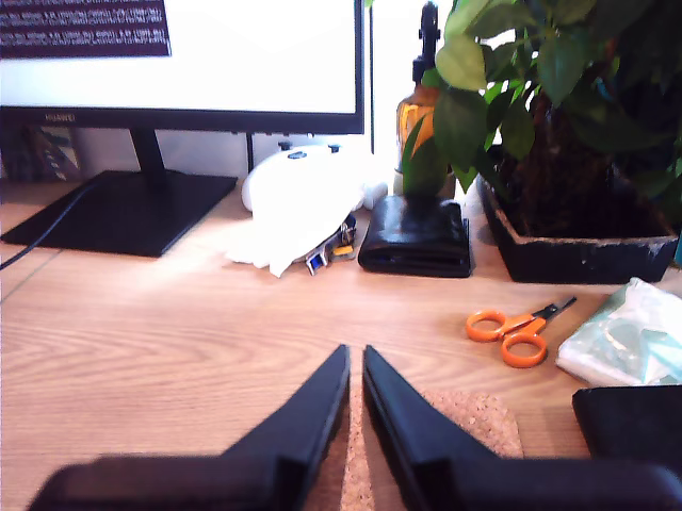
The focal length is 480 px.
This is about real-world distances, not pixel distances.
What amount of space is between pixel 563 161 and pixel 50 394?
0.413 metres

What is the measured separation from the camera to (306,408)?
94mm

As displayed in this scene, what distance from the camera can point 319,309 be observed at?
366 mm

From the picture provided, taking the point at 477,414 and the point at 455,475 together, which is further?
the point at 477,414

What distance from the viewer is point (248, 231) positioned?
479 mm

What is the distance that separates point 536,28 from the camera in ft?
0.999

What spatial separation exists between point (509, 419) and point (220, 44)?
1.079 feet

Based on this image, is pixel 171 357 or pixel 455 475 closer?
pixel 455 475

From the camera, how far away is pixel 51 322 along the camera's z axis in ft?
1.213

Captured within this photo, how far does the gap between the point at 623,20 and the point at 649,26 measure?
0.076ft

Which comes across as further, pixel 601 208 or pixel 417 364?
pixel 601 208

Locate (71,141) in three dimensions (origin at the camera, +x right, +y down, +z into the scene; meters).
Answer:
(-0.337, -0.140, 0.596)

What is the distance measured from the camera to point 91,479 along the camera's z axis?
0.054 m

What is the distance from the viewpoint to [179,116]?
0.409 meters

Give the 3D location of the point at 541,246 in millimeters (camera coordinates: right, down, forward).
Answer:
(143, -7, 357)

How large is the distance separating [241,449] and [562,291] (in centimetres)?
34.3

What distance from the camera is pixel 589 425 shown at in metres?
0.245

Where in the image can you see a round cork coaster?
(469,425)
